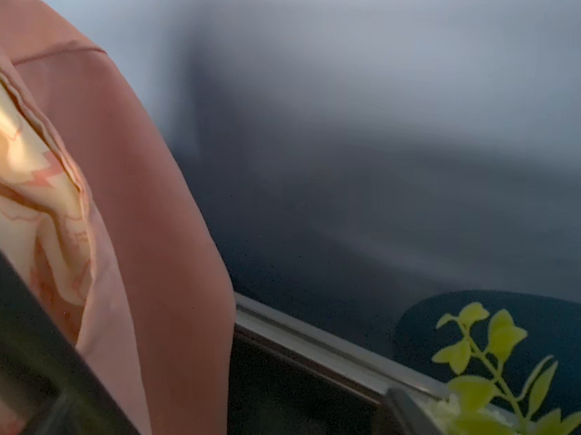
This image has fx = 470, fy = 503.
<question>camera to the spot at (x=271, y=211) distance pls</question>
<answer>approx. 43.0 centimetres</answer>
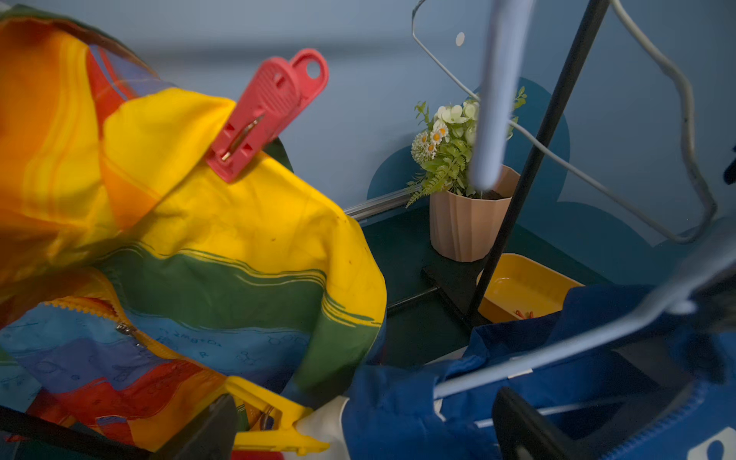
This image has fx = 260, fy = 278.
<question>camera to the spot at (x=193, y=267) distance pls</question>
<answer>approx. 16.0 centimetres</answer>
